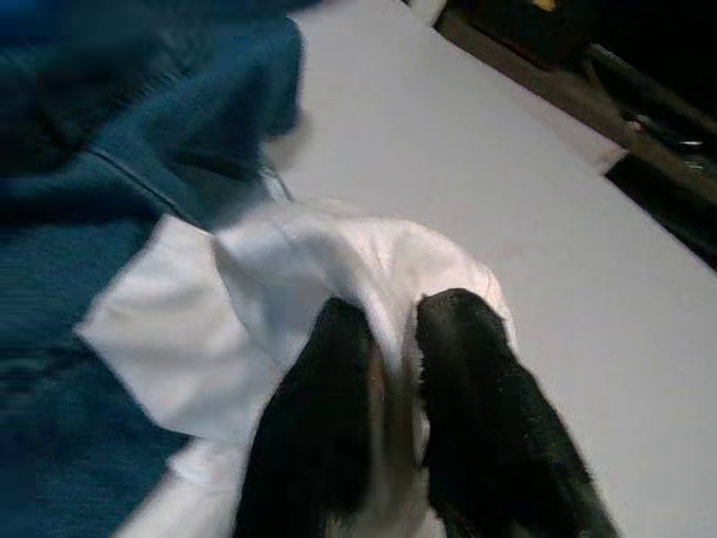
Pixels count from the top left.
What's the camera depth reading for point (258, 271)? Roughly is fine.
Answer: 11 centimetres
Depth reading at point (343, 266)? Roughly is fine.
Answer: 9 centimetres
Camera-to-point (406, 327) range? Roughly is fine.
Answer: 8 centimetres
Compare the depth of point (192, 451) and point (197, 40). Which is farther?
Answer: Point (197, 40)
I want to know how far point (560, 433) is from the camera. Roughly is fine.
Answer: 6 centimetres
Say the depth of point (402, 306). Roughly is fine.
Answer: 8 centimetres
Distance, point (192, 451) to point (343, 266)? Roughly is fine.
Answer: 9 centimetres
